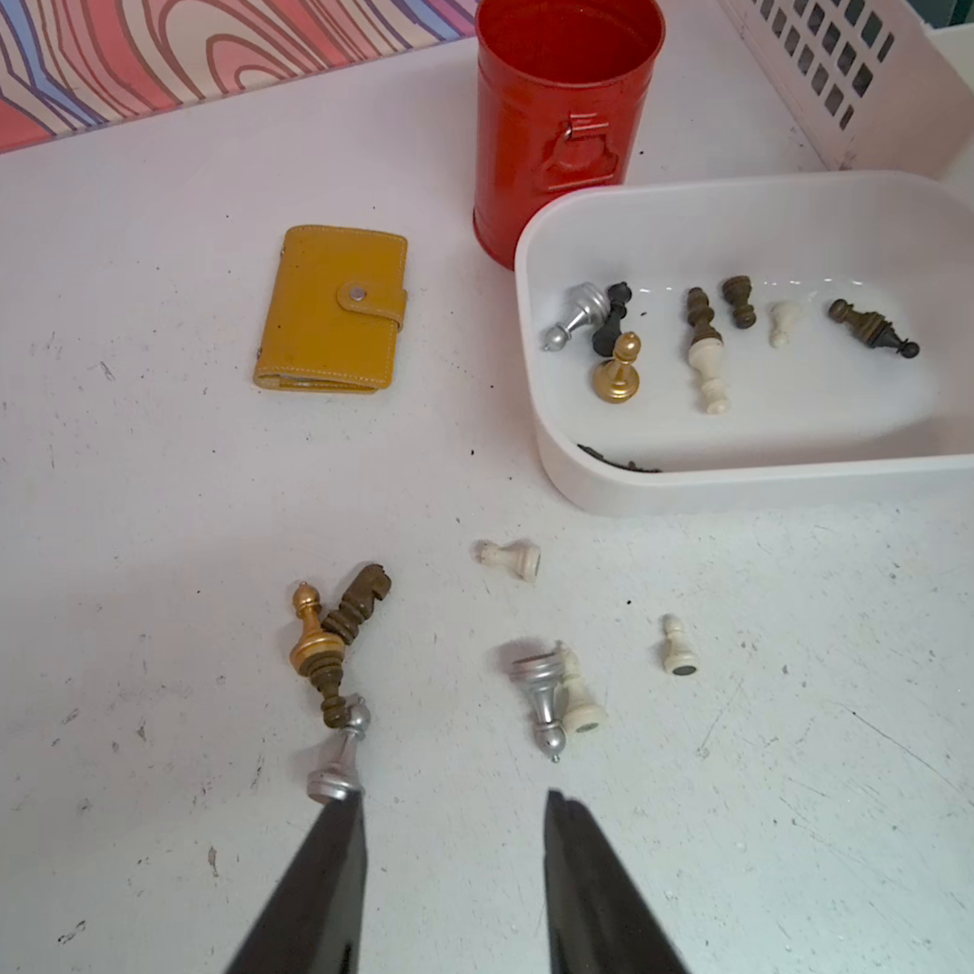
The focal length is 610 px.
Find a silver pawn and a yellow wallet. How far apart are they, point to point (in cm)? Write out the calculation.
Silver pawn: pixel (539, 674), depth ≈ 27.0 cm
Yellow wallet: pixel (339, 303), depth ≈ 35.7 cm
Offset across the image ≈ 20.7 cm
Depth offset = 35.7 - 27.0 = 8.7 cm
Distance = √(offset across the image² + depth offset²) = √(20.7² + 8.7²) = 22.5 cm
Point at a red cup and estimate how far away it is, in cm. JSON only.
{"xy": [569, 27], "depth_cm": 34.2}
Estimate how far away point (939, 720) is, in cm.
27.5
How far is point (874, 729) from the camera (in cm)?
27.4
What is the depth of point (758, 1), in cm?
47.2
